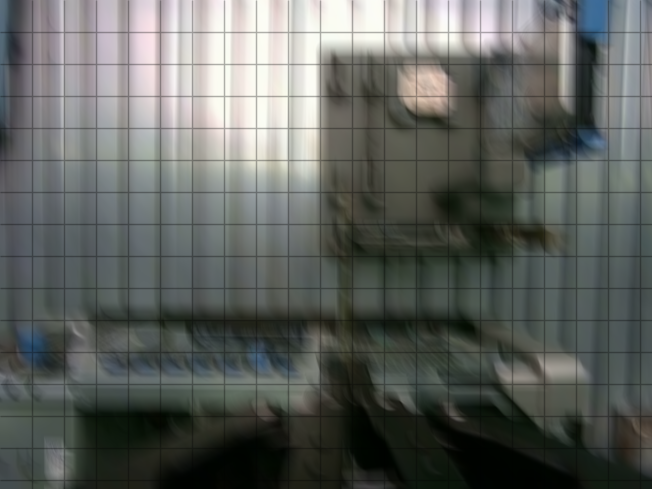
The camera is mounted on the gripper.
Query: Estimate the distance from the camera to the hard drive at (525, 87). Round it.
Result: Approximately 33 cm.
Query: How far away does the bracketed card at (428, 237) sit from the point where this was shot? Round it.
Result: 35 cm, roughly.
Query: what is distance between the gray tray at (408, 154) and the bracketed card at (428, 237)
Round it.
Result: That's roughly 11 cm.
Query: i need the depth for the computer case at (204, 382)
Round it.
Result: It's about 26 cm away.
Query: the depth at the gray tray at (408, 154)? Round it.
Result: Somewhere near 42 cm.
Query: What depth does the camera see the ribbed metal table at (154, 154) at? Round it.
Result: 42 cm from the camera.
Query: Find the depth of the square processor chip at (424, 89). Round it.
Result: Looks like 40 cm.
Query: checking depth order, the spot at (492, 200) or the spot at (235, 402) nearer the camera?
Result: The spot at (235, 402) is in front.
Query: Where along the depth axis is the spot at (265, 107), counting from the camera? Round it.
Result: 42 cm or so.
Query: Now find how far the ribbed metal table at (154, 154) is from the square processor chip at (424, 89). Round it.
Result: About 29 cm apart.
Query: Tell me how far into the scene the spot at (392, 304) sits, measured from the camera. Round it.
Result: I'd say 43 cm.
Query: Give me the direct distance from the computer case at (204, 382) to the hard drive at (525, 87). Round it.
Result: Around 33 cm, point to point.
